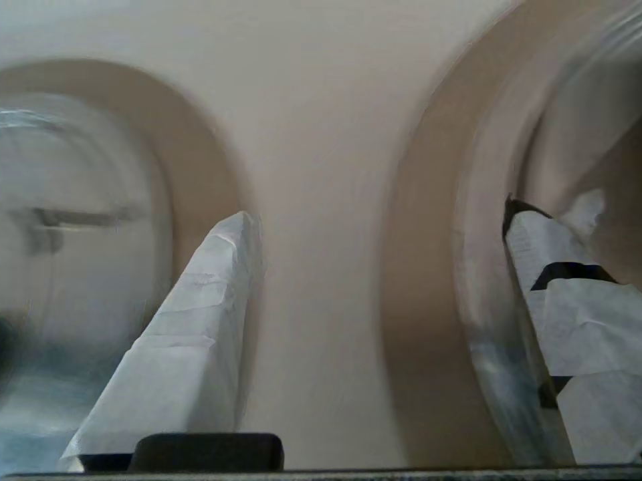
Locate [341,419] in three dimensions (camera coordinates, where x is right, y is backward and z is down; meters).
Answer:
(0.007, -0.134, 0.056)

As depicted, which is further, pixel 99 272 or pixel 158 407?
pixel 99 272

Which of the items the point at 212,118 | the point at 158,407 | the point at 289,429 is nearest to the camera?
the point at 158,407

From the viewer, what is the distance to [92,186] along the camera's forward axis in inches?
7.88

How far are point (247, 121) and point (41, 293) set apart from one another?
113 millimetres

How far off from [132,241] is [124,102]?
0.258 ft

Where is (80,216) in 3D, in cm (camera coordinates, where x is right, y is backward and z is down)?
(-10.5, -19.5, -1.0)

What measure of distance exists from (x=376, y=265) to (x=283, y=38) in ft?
0.431

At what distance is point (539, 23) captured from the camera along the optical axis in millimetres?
168

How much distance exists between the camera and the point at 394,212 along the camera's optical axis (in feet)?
0.514

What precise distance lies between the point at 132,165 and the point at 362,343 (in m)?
0.133

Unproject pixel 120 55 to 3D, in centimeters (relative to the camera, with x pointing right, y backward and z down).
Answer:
(-10.7, -23.6, -9.9)

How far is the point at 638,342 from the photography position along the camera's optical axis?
0.070 metres

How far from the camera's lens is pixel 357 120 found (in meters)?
0.178

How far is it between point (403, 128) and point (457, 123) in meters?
0.021

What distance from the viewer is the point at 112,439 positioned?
0.063 meters

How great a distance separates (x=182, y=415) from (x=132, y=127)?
17.8cm

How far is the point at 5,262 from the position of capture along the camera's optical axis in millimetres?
194

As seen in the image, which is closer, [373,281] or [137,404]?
[137,404]

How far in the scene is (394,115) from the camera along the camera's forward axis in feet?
0.574

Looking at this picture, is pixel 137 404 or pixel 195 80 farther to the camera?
pixel 195 80

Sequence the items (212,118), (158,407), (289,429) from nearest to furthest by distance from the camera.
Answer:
(158,407), (289,429), (212,118)

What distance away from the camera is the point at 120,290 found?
17.7cm
